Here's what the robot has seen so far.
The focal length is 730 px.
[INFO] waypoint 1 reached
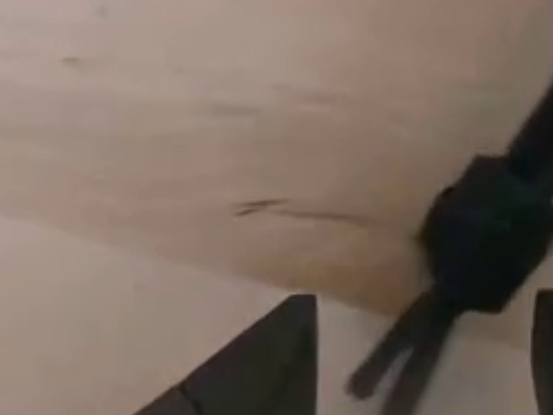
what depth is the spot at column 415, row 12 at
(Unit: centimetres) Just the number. 11.3
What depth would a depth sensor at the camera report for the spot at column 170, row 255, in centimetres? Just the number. 13.2
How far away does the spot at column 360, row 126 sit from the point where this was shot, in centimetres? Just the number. 11.9
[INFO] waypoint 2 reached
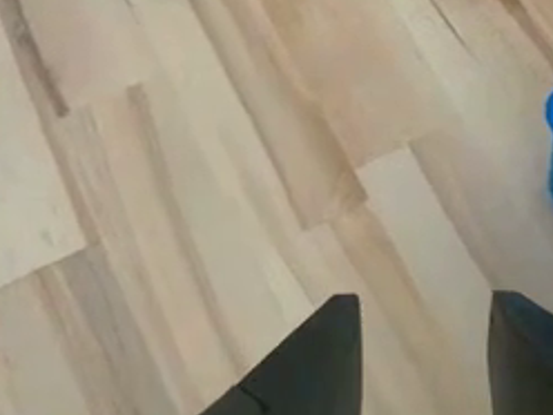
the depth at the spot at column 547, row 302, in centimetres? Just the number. 24.6
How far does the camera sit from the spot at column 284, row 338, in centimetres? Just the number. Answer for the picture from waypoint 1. 8.6
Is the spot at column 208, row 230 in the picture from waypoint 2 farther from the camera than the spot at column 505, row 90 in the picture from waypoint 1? Yes
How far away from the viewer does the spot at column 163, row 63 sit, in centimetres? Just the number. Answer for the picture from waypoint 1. 12.3
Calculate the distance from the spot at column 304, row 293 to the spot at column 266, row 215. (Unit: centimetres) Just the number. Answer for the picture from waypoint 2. 3.2
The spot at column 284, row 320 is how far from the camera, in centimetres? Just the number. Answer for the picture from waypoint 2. 25.3
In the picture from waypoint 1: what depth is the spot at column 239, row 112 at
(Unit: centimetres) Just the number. 12.3
